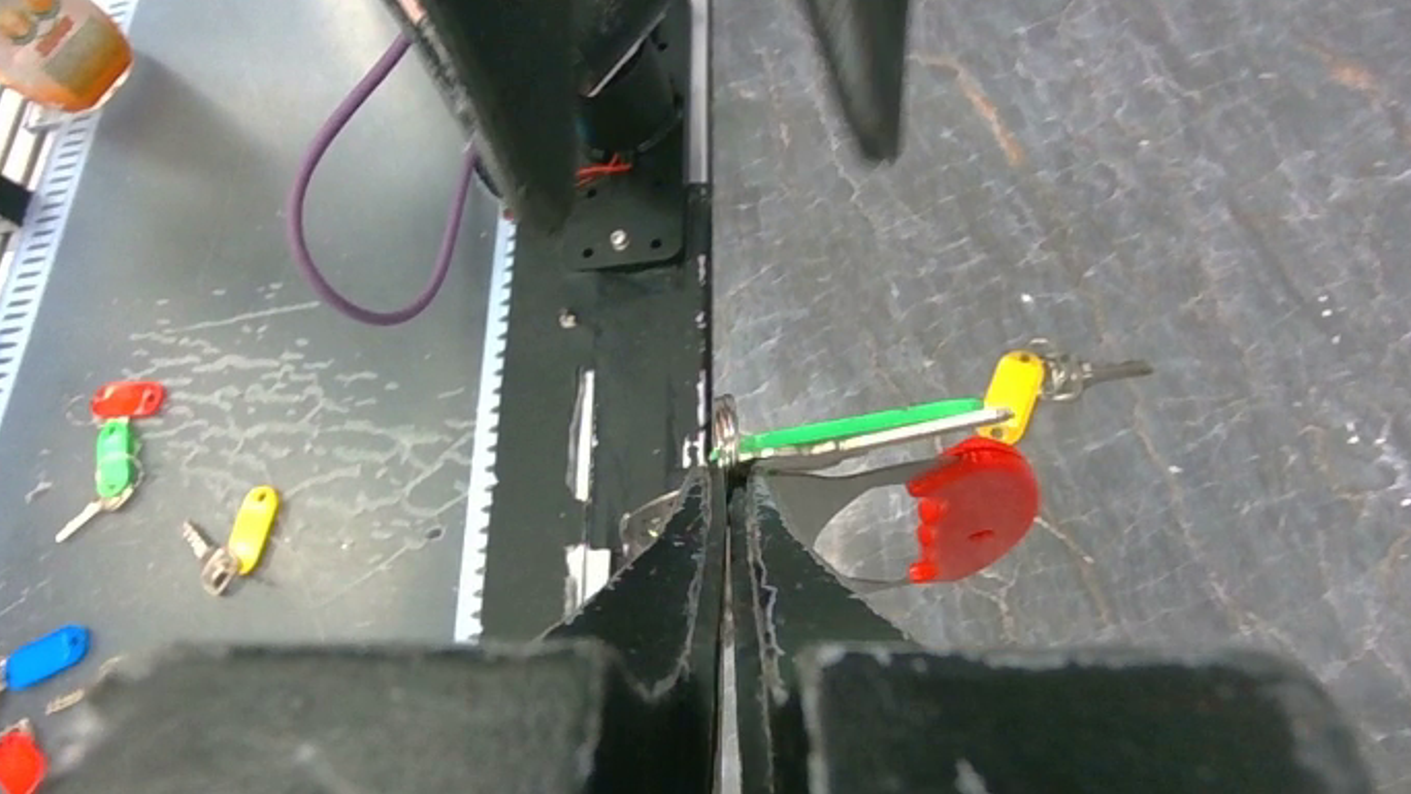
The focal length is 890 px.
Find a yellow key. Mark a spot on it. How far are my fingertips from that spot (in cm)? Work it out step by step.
Where the fingertips would meet: at (730, 485), depth ≈ 15.0 cm
Yellow key: at (254, 514), depth ≈ 48.6 cm
Forward = object depth − fingertip depth = 48.6 − 15.0 = 33.6 cm
Right of the fingertips ≈ -26.4 cm
Down from the fingertips ≈ 5.5 cm
Straight-line distance = √(forward² + right² + down²) = √(33.6² + (-26.4)² + 5.5²) = 43.1 cm
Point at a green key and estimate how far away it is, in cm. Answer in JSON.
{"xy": [116, 442], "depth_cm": 52.6}
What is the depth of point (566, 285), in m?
0.501
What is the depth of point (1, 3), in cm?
56.9
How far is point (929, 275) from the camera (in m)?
0.457
